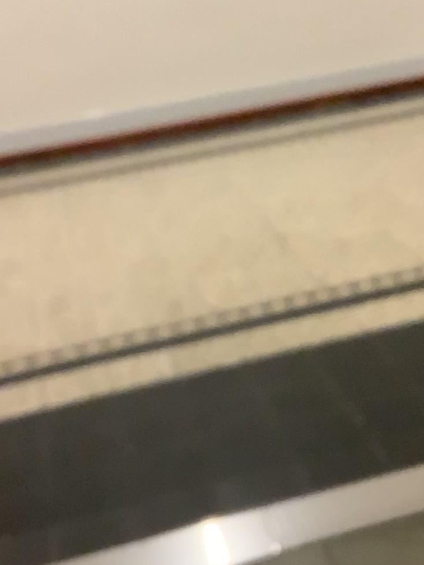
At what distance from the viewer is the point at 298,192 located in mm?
4402

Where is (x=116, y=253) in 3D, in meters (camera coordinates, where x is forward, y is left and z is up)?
(4.01, 0.40, 0.12)

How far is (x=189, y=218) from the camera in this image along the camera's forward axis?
4.30 meters

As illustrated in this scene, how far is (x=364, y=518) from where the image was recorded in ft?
6.88

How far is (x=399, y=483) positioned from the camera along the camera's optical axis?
2.19 m

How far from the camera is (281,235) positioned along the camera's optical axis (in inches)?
154

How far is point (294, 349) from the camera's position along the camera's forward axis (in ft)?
9.67

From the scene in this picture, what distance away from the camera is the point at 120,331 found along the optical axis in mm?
3258

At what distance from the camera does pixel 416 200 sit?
4051 mm

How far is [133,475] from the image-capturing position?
7.96 ft

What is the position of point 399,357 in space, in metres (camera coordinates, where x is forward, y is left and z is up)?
(2.78, -0.55, -0.22)

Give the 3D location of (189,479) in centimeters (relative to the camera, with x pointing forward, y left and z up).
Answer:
(236, 5, -49)
